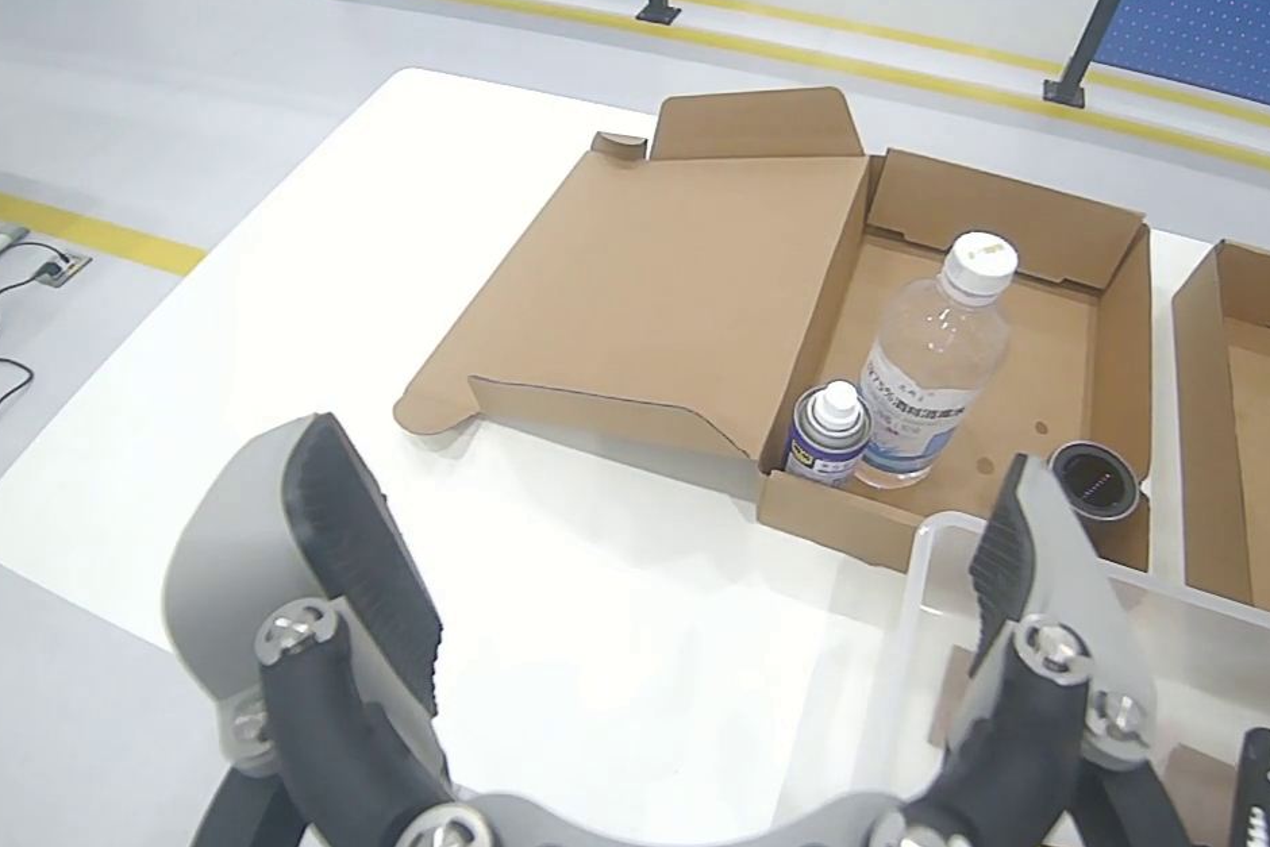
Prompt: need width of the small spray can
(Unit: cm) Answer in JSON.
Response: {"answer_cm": 4.0}

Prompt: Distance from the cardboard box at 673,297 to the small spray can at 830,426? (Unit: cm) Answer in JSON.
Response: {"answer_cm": 18.0}

